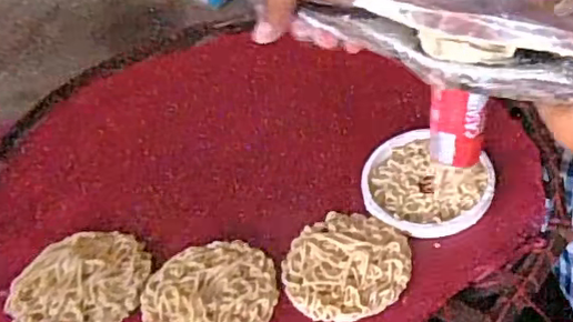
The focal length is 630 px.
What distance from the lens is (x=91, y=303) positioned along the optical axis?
397mm

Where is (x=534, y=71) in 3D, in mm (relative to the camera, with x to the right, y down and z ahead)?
(134, -49, 323)

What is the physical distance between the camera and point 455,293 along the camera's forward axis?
36.0 centimetres

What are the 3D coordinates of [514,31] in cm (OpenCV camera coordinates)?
(12.1, -6.9, 31.9)

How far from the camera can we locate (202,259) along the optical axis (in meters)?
0.406

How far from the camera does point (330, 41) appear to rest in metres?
0.404

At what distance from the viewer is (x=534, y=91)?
31.9 cm

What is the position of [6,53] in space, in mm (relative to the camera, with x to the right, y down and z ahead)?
(-348, -134, 943)

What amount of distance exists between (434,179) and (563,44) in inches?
5.29

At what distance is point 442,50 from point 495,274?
0.450 feet

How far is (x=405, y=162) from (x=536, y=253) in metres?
0.115

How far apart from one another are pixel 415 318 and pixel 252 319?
9.6 cm

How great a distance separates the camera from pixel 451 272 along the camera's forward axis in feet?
1.213

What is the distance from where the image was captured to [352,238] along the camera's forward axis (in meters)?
0.392

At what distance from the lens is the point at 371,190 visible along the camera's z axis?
420 millimetres

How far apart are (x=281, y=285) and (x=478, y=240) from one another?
12.6 centimetres

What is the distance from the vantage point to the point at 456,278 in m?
0.366
